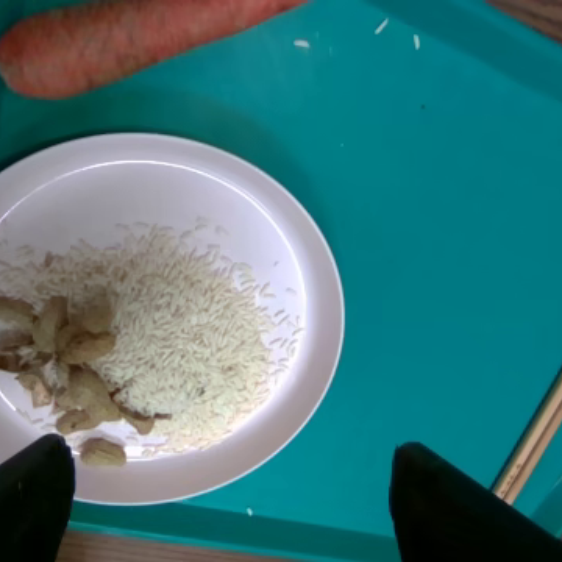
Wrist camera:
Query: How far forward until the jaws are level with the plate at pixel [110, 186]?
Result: 13.8 cm.
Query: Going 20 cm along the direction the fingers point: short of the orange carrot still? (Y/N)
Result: N.
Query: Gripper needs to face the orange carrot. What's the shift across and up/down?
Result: 5.4 cm left, 6.8 cm up.
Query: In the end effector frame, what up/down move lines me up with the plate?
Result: 1.5 cm up.
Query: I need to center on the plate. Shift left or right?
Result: Left.
